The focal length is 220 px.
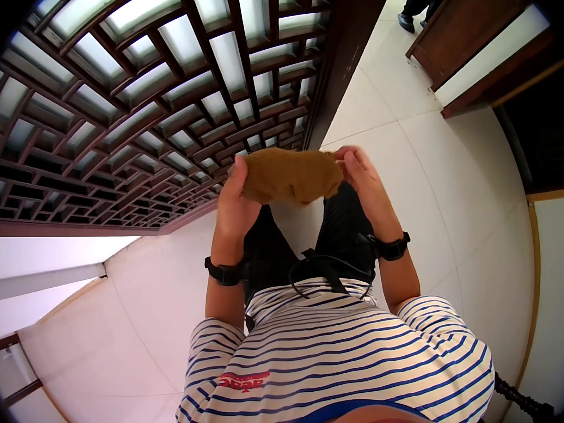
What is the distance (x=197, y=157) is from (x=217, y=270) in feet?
0.718

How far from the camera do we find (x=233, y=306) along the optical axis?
0.335 m

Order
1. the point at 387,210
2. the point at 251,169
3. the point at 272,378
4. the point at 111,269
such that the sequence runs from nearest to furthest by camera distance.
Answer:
the point at 272,378
the point at 251,169
the point at 387,210
the point at 111,269

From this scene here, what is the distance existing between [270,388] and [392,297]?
11.17 inches

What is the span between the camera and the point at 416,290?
328 millimetres

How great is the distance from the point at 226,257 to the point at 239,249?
0.025m

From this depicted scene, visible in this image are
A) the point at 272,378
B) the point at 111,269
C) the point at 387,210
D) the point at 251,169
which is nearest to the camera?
the point at 272,378

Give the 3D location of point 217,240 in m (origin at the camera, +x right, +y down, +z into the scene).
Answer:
(-0.091, 0.040, 0.296)

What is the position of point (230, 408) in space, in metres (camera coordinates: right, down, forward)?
(-0.055, 0.200, 0.148)

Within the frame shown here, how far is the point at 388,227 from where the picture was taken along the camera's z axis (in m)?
0.298

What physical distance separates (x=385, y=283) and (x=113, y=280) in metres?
1.157

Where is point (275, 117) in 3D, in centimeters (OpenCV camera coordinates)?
(-1.2, -17.5, 37.9)

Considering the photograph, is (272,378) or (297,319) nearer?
(272,378)

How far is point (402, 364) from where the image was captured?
0.162m

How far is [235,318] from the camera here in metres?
0.340

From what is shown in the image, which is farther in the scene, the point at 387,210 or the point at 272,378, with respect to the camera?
the point at 387,210

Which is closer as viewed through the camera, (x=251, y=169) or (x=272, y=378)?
(x=272, y=378)

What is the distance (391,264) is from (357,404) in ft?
0.838

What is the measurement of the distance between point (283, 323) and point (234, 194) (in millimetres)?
212

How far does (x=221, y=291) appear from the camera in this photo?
0.324m

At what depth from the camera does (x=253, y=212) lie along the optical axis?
0.317 meters

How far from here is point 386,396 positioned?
0.410ft

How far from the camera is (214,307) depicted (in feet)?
1.073
